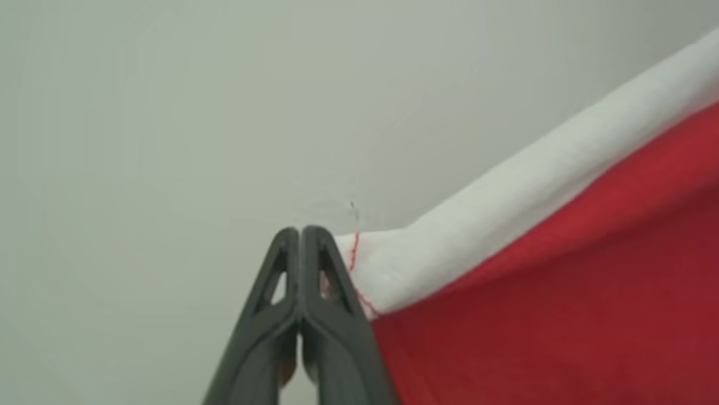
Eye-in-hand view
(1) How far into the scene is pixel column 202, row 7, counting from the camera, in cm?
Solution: 35.1cm.
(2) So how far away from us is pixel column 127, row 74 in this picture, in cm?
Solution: 34.1cm.
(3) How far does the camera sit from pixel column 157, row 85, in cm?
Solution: 34.8cm.
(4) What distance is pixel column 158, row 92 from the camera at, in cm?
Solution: 34.9cm.
